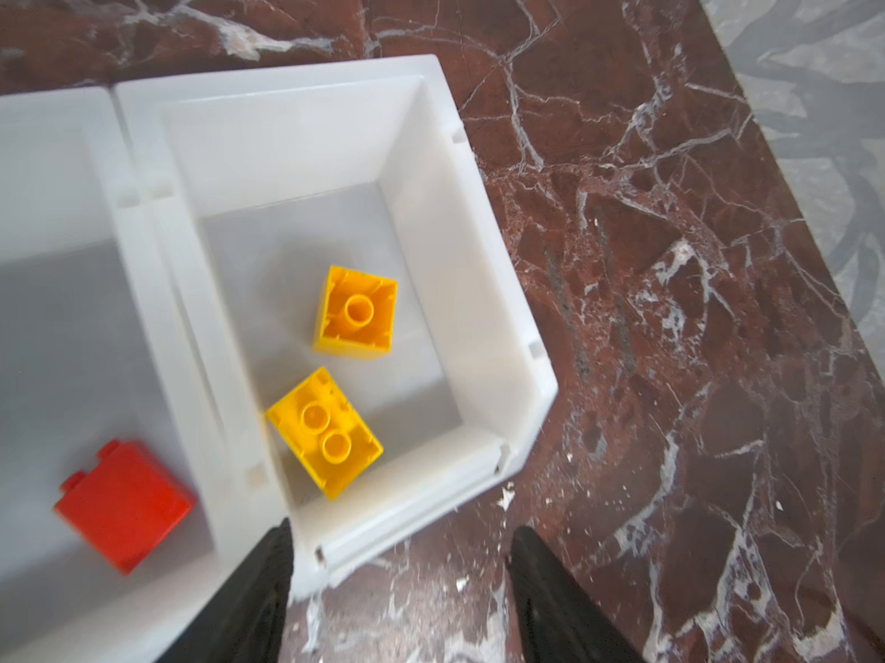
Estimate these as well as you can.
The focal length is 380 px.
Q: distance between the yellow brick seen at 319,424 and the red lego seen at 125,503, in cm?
That's roughly 8.0cm.
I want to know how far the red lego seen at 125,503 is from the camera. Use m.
Roughly 0.151m from the viewpoint.
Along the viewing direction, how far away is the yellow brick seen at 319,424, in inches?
That's 6.8in.
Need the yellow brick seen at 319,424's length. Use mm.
Best guess, 47mm.
